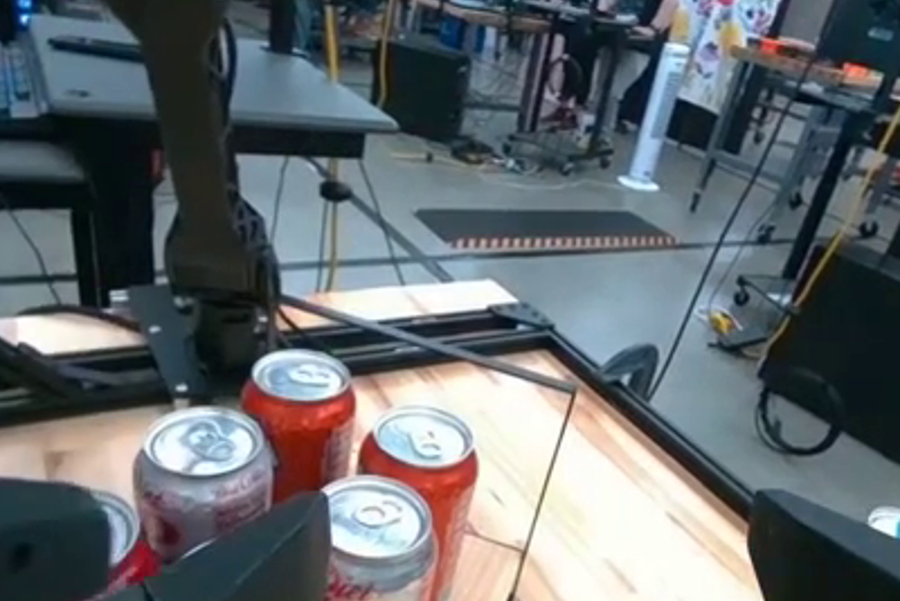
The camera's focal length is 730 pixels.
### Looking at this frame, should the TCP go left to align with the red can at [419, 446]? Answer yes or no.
yes

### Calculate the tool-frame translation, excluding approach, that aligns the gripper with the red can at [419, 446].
left by 4cm, down by 11cm

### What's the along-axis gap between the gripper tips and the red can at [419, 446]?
25cm

